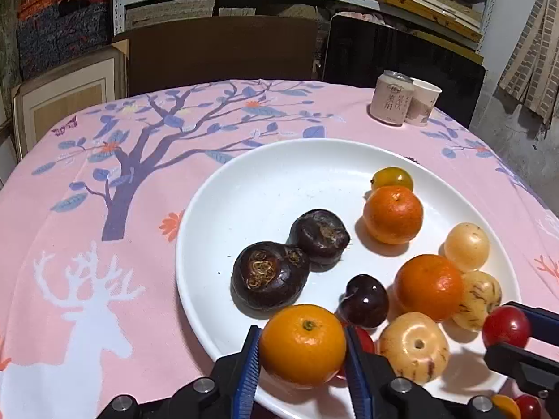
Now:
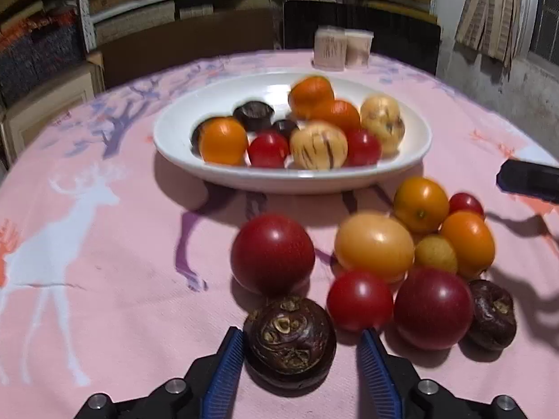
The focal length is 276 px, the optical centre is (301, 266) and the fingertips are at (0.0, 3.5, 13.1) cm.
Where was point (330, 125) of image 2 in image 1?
[431, 319]
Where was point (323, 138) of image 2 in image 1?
[427, 359]
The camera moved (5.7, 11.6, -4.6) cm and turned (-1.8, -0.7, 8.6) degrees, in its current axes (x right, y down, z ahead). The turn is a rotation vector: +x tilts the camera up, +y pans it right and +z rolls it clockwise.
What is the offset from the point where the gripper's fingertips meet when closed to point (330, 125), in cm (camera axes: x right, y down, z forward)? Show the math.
Match in image 1: (431, 319)
Lens distortion: too large to triangulate
Depth by eye ≈ 19.2 cm
Right of the camera ≈ 2.3 cm
Down from the camera ≈ -10.9 cm
From the fingertips = (right, down, depth) − fingertips = (2.3, -10.9, 19.2) − (0.0, 3.5, 13.1) = (2.3, -14.4, 6.1) cm
Between the fingers? no
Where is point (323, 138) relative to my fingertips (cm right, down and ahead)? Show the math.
Match in image 1: (427, 359)
Lens distortion: too large to triangulate
Depth by eye ≈ 16.9 cm
Right of the camera ≈ 1.5 cm
Down from the camera ≈ -8.5 cm
From the fingertips = (right, down, depth) − fingertips = (1.5, -8.5, 16.9) − (0.0, 3.5, 13.1) = (1.5, -12.0, 3.8) cm
Between the fingers? no
